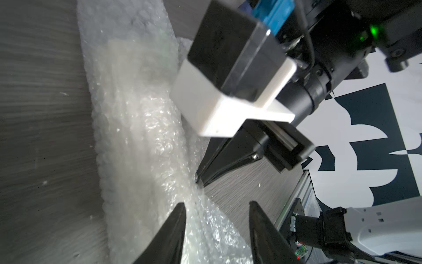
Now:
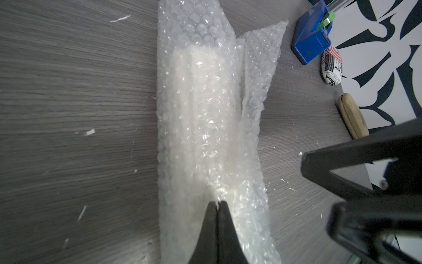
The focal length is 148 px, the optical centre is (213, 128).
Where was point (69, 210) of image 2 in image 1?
out of view
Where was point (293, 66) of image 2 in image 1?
hidden
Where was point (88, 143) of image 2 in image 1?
out of view
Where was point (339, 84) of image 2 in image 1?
hidden
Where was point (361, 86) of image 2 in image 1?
hidden
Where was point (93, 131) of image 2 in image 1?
out of view
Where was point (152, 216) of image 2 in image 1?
[76, 226]
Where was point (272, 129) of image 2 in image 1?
hidden
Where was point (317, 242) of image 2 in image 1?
hidden
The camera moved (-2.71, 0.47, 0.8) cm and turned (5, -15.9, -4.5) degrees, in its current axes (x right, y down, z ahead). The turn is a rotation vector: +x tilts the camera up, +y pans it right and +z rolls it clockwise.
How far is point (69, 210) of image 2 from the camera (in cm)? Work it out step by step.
Same point in image 1: out of view, so can't triangulate
Depth ≈ 10.5 cm
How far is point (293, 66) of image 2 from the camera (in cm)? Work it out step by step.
Same point in image 1: hidden, so can't triangulate
Depth ≈ 35.9 cm
